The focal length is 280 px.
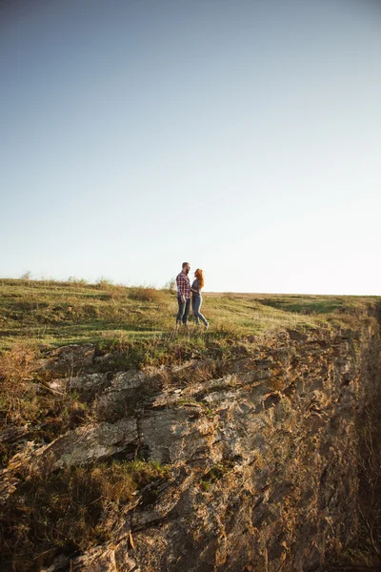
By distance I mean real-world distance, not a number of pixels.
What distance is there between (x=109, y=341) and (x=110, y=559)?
4.67 metres

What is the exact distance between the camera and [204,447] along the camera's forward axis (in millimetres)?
6328

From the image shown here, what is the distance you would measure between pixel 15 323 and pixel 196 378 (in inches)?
256

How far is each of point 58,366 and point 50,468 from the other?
2335 mm

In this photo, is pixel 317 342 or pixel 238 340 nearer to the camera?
pixel 238 340

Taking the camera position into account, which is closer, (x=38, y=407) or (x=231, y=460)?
(x=38, y=407)

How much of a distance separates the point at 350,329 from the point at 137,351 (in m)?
11.5

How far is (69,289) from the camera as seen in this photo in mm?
15312

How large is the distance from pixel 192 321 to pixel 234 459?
573 cm

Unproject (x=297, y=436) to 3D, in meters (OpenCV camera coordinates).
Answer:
(3.40, 4.76, 8.74)

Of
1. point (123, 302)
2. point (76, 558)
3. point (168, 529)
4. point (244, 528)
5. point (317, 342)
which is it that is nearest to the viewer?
point (76, 558)

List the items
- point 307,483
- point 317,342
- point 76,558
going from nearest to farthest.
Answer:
1. point 76,558
2. point 307,483
3. point 317,342

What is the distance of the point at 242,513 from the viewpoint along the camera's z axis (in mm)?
6363

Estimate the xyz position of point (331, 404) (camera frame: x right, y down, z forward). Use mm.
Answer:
(5645, 4733, 11000)

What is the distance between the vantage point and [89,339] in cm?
827

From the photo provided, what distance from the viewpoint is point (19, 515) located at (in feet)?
13.9

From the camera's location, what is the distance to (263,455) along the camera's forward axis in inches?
289

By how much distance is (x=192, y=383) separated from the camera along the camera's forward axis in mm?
7125

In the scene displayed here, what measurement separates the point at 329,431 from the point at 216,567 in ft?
22.1

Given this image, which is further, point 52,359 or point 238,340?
point 238,340

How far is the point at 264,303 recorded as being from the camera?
22.4m

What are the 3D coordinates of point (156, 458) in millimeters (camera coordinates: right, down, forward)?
(-704, 3582, 5742)

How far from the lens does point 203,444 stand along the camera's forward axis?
634 cm
